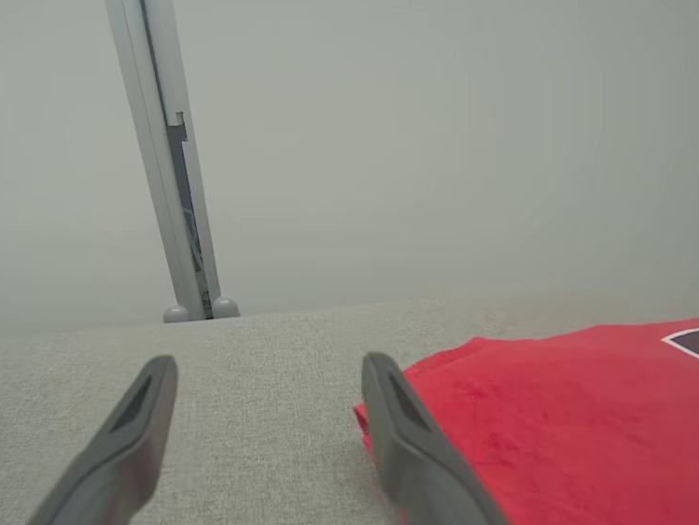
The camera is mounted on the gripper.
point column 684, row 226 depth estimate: 75.7cm
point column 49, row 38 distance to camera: 52.0cm
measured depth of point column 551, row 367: 20.8cm
